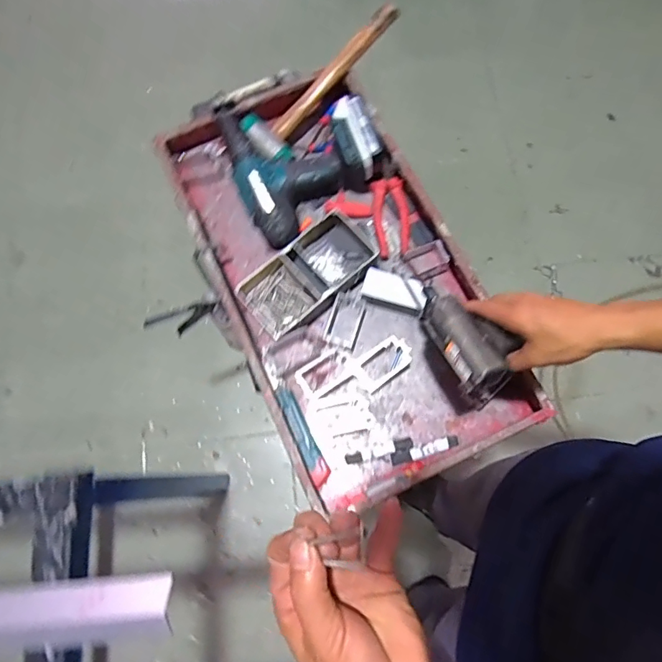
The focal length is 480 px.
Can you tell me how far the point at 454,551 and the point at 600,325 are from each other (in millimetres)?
941

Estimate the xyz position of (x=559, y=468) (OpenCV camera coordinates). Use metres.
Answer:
(0.236, 0.142, 0.499)

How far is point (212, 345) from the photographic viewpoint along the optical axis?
1.359 metres

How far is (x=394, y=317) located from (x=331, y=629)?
1.715 feet

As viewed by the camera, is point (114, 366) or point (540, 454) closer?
point (540, 454)

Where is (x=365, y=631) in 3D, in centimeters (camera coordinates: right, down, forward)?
(2.1, 17.9, 28.8)

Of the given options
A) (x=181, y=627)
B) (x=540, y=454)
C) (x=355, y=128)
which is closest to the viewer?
(x=540, y=454)

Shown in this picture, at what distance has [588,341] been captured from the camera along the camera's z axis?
487 mm

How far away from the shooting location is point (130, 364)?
142.7 cm

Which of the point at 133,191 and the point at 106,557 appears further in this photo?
the point at 133,191

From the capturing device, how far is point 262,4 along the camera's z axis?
1577 mm

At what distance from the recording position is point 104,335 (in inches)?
58.11

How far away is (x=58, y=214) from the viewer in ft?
4.928

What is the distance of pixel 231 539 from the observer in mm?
1270

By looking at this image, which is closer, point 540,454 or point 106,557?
point 540,454

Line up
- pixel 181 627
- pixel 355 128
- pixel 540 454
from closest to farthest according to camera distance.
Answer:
pixel 540 454, pixel 355 128, pixel 181 627

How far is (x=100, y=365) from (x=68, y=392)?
0.113 metres

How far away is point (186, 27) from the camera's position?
62.16 inches

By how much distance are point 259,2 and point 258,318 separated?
1.344 metres

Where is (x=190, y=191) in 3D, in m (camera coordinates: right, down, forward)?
(-0.231, -0.230, 0.793)

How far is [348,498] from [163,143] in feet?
2.037

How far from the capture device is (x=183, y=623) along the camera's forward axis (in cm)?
120.8

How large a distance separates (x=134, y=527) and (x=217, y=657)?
1.231 ft
